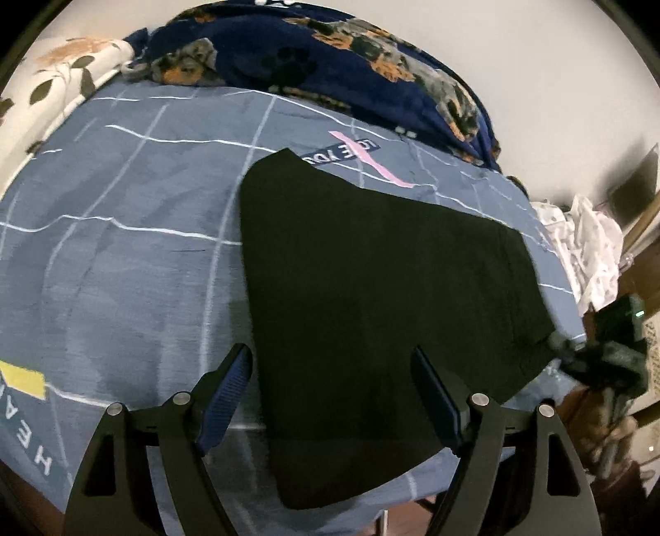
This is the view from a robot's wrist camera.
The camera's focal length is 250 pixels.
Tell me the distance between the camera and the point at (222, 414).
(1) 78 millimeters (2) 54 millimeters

1

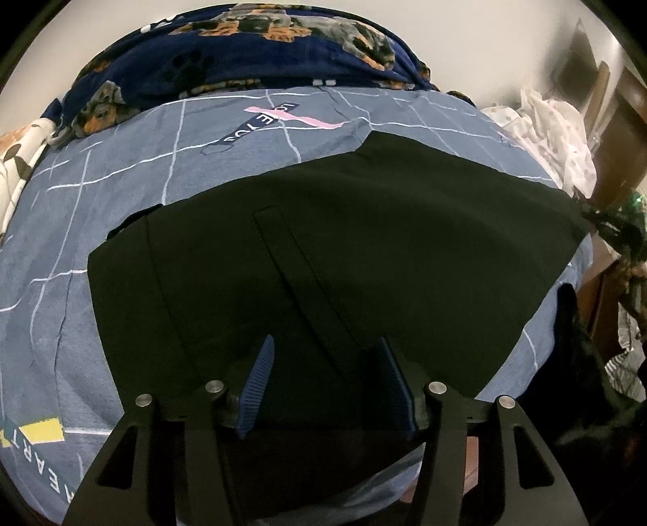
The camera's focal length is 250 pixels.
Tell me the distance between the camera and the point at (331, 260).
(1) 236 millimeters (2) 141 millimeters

2

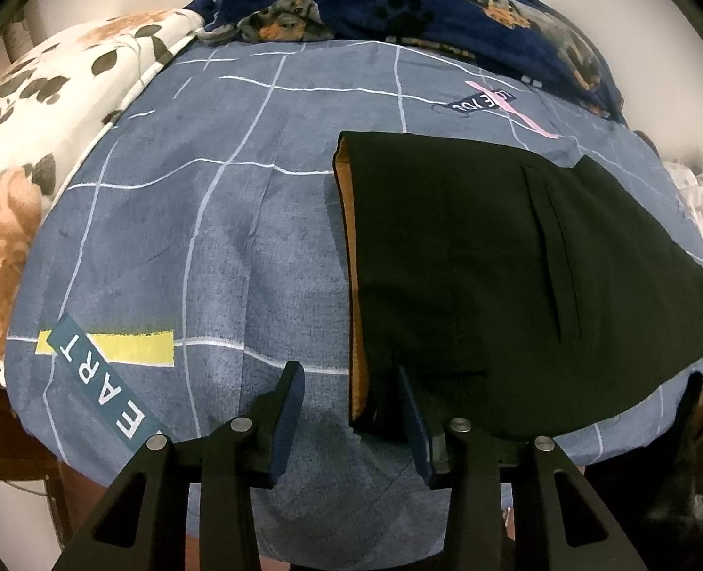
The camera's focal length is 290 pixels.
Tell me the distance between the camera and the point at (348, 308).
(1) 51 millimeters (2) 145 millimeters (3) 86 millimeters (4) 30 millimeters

2

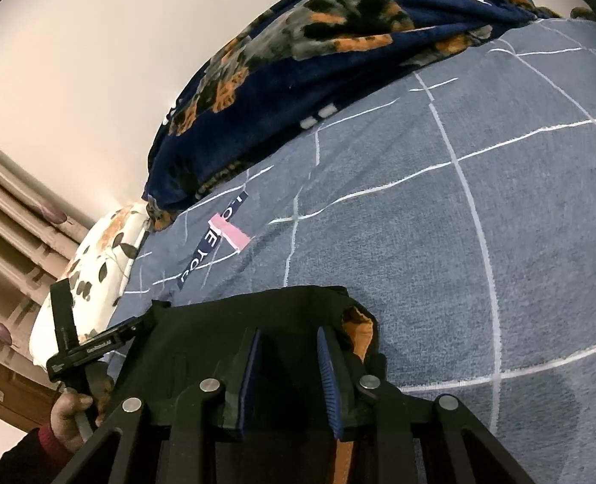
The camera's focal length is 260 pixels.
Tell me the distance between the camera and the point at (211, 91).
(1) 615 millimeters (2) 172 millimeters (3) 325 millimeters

3

